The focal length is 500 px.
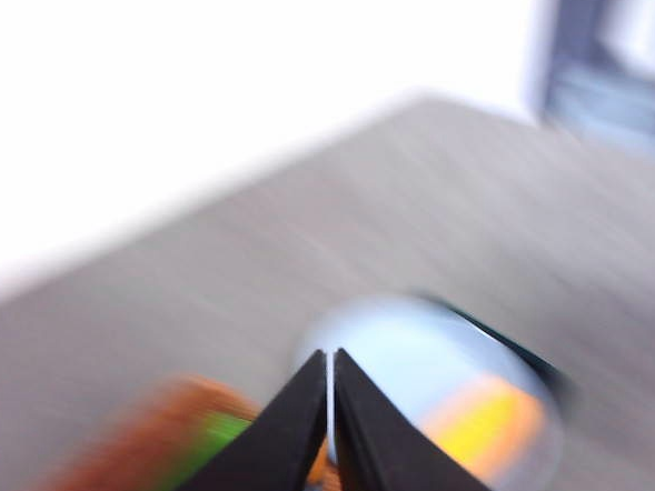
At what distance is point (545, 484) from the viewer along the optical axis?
417 mm

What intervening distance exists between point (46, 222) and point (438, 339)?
491 mm

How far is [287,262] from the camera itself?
0.652 m

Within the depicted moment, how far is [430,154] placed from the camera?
0.869 m

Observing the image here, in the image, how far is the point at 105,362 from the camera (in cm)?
52.7

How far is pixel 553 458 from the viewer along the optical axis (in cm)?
43.7

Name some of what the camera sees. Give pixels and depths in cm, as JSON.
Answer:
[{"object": "corn", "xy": [484, 420], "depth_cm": 43.0}, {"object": "plate", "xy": [412, 353], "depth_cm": 52.8}, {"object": "basket", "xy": [146, 442], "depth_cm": 40.9}]

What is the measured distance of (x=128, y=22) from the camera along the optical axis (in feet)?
1.954

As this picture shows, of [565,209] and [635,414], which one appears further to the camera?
[565,209]

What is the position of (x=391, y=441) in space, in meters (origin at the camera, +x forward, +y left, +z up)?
(0.079, -0.010, -0.031)

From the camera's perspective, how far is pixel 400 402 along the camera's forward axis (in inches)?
18.97

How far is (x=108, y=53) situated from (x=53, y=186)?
171mm

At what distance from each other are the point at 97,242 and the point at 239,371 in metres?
0.311

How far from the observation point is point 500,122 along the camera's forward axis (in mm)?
957

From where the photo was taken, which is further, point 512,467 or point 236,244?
point 236,244

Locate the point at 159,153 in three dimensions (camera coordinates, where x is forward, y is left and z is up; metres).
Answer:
(0.704, 0.233, 0.128)

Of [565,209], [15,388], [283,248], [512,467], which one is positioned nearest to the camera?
[512,467]

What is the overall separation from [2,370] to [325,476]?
366 mm
